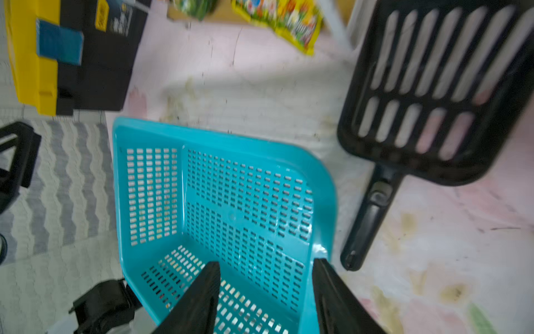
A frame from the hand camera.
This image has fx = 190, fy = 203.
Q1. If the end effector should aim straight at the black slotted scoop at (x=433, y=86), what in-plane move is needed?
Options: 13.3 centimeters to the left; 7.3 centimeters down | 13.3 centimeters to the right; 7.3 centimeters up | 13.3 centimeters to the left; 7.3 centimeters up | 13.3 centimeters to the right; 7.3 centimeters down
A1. 13.3 centimeters to the right; 7.3 centimeters up

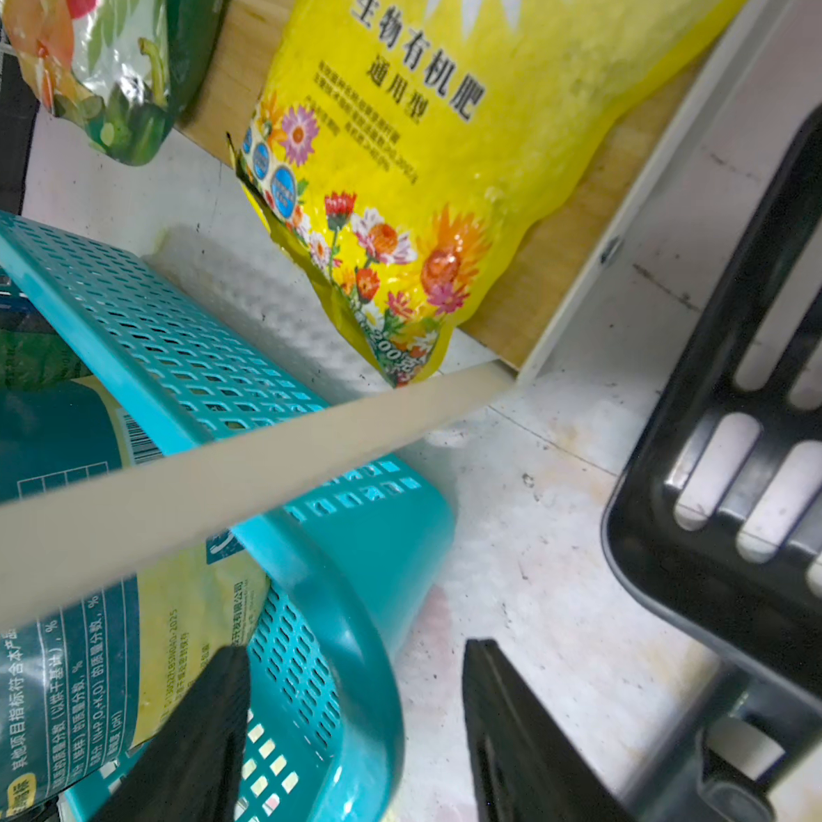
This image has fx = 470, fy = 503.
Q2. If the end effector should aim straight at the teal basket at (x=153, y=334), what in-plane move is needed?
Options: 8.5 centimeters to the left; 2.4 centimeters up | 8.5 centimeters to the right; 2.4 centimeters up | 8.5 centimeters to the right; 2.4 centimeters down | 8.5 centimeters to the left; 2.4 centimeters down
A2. 8.5 centimeters to the left; 2.4 centimeters up

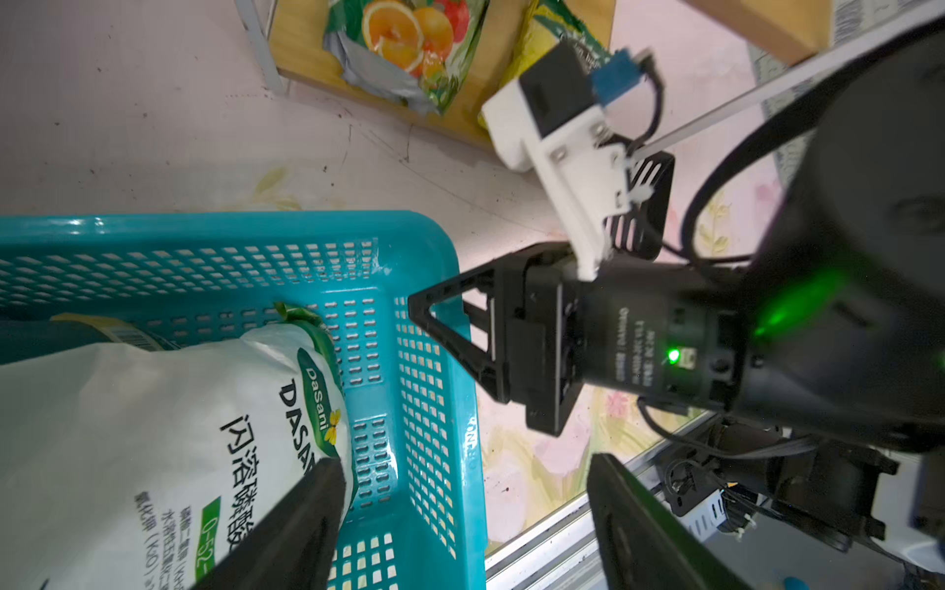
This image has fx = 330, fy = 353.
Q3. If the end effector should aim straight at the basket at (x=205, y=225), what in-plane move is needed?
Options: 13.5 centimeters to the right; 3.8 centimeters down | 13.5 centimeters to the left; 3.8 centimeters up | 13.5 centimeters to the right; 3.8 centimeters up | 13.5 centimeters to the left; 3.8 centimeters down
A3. 13.5 centimeters to the left; 3.8 centimeters up

